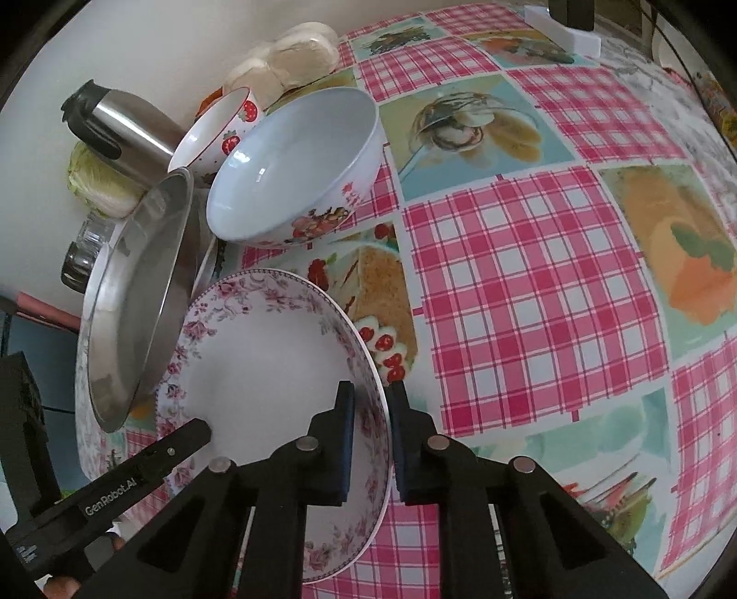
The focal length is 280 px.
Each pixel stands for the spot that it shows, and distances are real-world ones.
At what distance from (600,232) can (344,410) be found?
0.494 feet

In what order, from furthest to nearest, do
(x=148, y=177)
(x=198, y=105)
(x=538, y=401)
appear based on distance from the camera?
1. (x=198, y=105)
2. (x=148, y=177)
3. (x=538, y=401)

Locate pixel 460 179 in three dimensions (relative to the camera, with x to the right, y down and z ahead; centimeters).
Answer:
(5.4, -7.9, 14.3)

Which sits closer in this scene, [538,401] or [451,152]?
[538,401]

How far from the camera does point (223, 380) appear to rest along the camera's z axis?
169mm

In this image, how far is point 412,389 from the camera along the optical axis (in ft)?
0.417

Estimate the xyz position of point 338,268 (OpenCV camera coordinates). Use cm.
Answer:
(-1.6, -2.8, 16.1)

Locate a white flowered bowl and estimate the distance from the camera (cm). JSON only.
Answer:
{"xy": [295, 166], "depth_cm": 16.2}

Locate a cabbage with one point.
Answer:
(97, 194)

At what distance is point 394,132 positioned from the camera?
0.172m

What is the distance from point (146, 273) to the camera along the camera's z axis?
0.717 feet

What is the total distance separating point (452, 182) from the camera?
14.5 cm

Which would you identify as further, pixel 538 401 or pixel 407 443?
pixel 538 401

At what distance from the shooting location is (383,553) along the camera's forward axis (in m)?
0.107

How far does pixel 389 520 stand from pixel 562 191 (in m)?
0.193

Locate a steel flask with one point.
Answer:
[120, 129]

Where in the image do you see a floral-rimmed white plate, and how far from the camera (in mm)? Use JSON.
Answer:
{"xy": [267, 369], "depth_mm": 156}

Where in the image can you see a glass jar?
(83, 249)

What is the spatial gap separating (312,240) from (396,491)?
0.497ft

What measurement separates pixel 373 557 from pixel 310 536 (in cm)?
3.5

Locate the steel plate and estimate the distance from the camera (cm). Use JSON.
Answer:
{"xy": [134, 300], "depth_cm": 21.9}

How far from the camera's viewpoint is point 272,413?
0.490 ft

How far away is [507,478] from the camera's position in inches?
2.57
